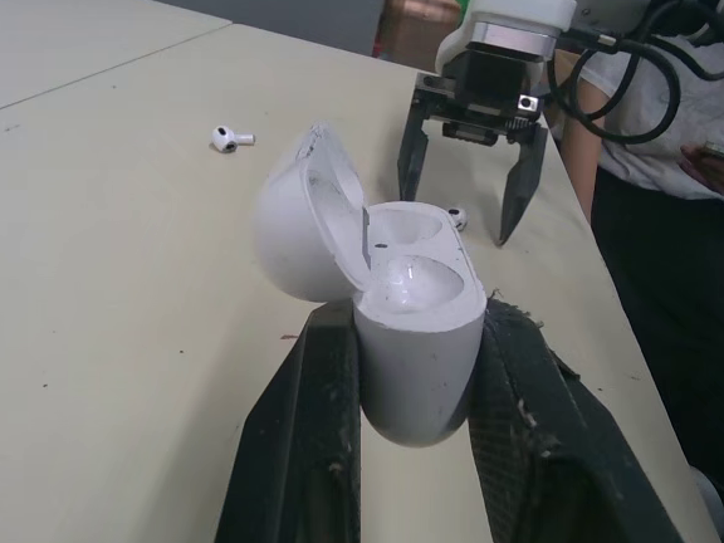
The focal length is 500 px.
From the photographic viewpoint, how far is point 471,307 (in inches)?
2.92

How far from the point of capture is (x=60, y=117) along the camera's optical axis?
1.001 feet

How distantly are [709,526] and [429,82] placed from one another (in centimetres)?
24.9

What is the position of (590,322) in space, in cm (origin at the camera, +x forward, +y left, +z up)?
(26.0, -12.1, -2.7)

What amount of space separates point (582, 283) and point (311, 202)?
249mm

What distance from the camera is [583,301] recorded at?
27.2cm

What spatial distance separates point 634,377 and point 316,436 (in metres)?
0.226

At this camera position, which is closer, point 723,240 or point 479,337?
point 479,337

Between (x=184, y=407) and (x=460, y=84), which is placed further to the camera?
(x=460, y=84)

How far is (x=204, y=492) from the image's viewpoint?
0.476 feet

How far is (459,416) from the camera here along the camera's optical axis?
0.079m

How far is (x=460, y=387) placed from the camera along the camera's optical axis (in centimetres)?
7.6

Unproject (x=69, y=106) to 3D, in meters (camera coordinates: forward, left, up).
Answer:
(0.319, 0.189, 0.107)

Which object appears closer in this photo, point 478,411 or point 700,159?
point 478,411

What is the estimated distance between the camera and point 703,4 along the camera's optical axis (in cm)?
27.9

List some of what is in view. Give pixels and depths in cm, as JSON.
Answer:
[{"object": "black bracket", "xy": [477, 82], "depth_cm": 25.8}]

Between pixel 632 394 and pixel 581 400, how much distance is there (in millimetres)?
196

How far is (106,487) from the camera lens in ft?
0.462
